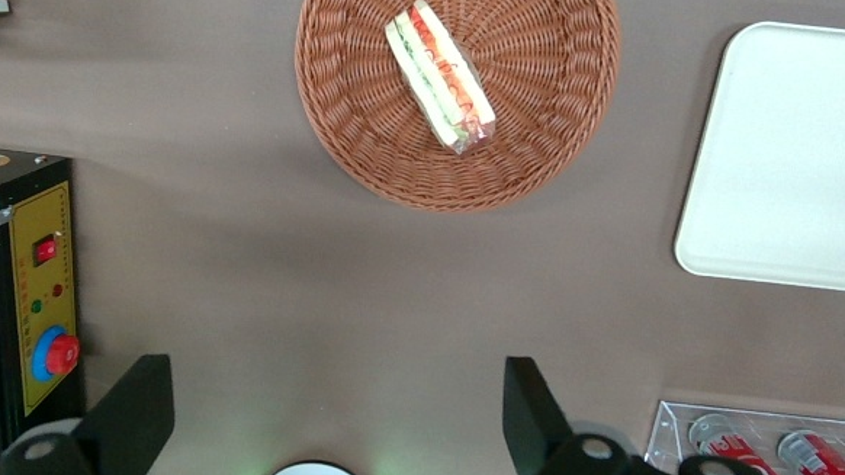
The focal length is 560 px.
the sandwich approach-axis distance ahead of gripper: 33.8 centimetres
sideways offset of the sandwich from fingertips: right 6.2 centimetres
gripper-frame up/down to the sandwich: up 8.7 centimetres
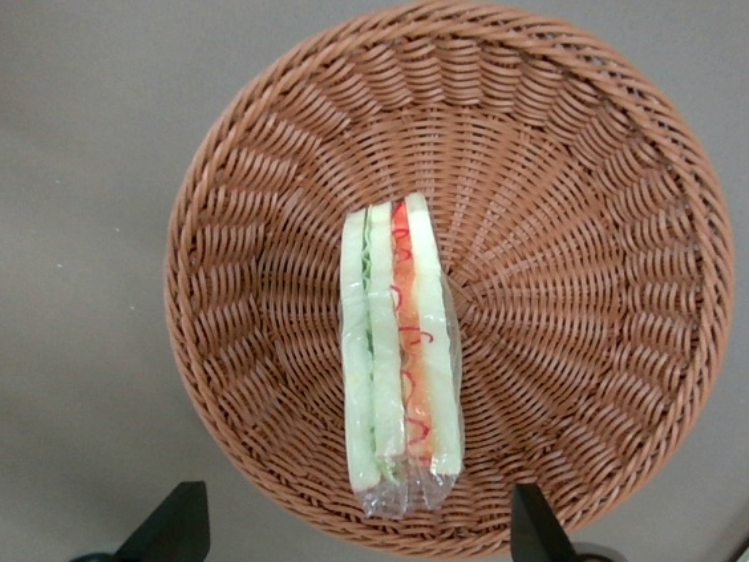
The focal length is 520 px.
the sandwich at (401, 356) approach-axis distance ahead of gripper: 7.4 centimetres
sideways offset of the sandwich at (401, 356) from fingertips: right 1.2 centimetres
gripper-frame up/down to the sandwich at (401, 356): up 2.7 centimetres
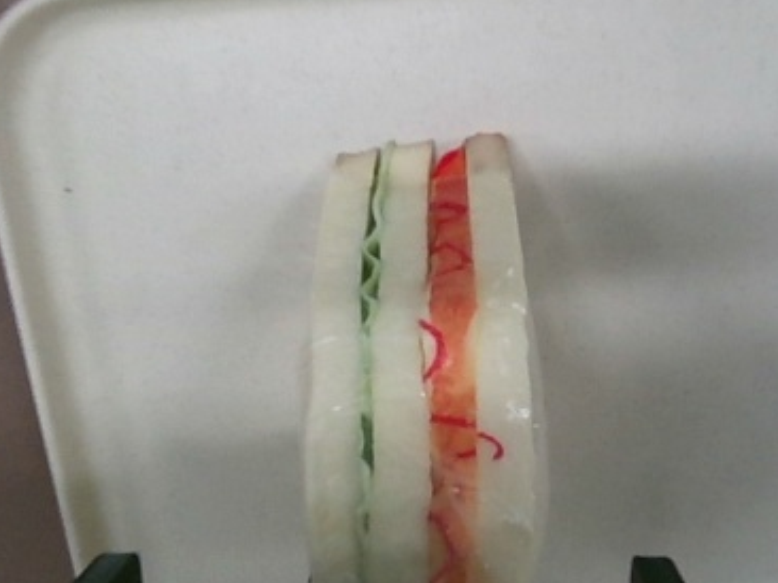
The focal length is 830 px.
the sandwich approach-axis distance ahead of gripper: 0.8 centimetres
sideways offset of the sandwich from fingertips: right 0.6 centimetres
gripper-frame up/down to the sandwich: up 1.9 centimetres
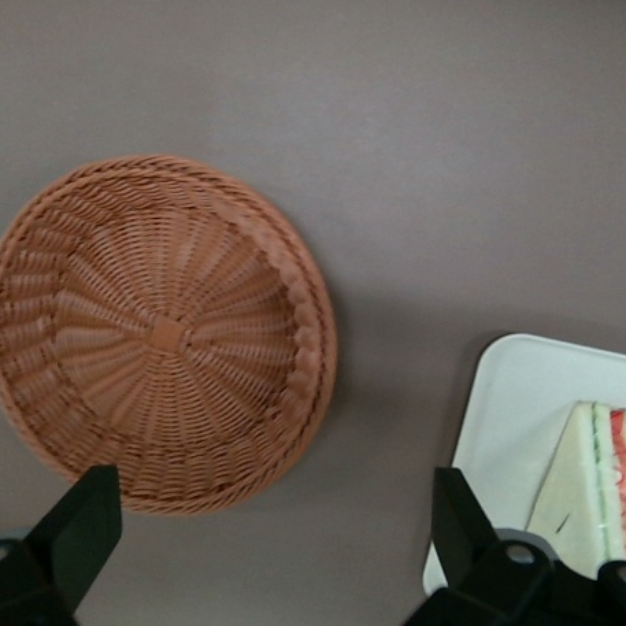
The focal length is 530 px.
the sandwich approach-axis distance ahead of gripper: 22.0 centimetres
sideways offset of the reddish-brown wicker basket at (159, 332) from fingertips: left 12.6 centimetres
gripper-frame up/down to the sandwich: down 12.8 centimetres
